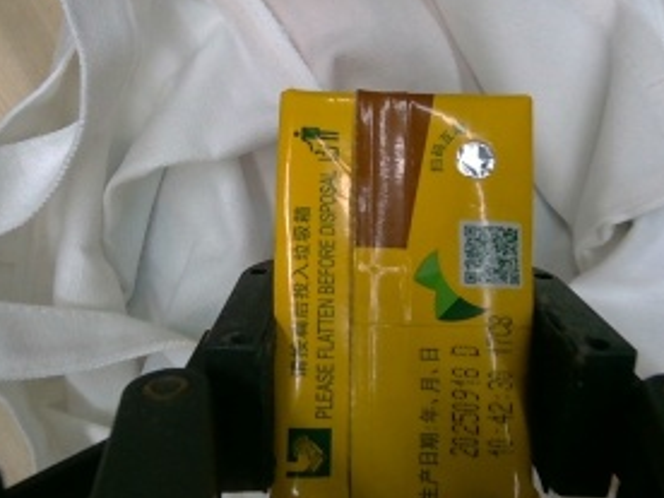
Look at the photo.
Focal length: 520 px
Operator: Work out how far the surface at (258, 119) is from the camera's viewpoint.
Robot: approximately 179 mm
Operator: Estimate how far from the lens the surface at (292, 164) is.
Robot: approximately 83 mm
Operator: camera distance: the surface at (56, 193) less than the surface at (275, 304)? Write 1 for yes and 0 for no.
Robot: 0
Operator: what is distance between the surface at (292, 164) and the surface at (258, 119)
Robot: approximately 103 mm
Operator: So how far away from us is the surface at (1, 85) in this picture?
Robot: approximately 192 mm
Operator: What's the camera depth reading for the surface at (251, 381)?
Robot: approximately 71 mm
